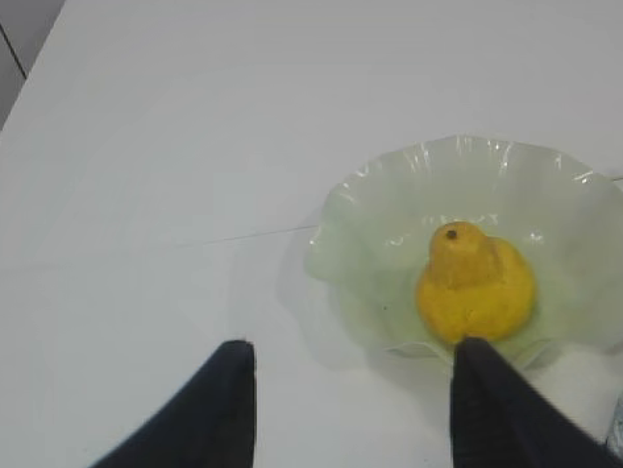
The lateral offset of the yellow pear from the gripper fingertips is 7.6 centimetres right.
Along the tool axis, the yellow pear sits beyond the tool tip by 24.1 centimetres.
